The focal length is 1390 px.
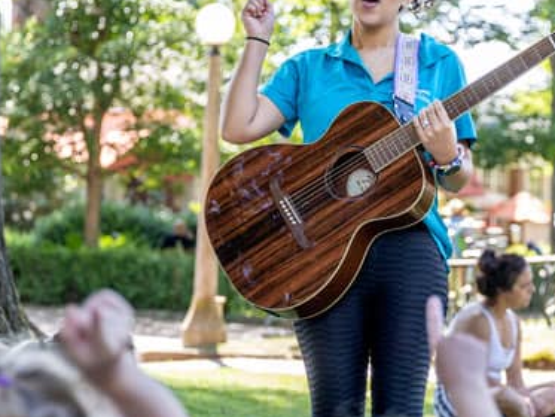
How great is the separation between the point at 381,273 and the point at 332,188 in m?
0.32

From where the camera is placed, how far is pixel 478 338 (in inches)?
84.2

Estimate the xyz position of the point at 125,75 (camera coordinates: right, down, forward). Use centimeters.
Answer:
(-263, -231, 2445)

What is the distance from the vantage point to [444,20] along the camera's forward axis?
852 inches

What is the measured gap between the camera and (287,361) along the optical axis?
13163 millimetres

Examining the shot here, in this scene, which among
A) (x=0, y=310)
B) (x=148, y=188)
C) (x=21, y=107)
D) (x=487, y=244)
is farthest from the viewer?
(x=148, y=188)

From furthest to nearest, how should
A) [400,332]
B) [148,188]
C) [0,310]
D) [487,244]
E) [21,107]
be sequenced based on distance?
[148,188] → [21,107] → [487,244] → [0,310] → [400,332]

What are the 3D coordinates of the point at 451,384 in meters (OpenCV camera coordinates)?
(0.26, 0.26, 2.05)

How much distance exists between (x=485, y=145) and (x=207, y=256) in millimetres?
10594

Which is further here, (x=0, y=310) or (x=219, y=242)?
(x=0, y=310)

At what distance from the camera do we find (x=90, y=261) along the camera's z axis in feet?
74.5

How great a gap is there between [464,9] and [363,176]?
1819 centimetres

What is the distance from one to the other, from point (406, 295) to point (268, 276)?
1.45 ft

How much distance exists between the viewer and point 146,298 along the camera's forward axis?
2226 centimetres

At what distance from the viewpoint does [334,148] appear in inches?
157

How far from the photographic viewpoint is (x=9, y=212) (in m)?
30.2

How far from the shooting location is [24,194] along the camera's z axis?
26.7m

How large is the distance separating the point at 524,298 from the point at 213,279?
20.0 feet

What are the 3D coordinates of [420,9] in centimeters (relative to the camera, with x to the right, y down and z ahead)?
(44, -61, 427)

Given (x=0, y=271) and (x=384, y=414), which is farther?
(x=0, y=271)

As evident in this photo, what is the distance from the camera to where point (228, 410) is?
27.7 feet

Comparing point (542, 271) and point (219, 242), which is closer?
point (219, 242)

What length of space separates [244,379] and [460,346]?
8.56 m
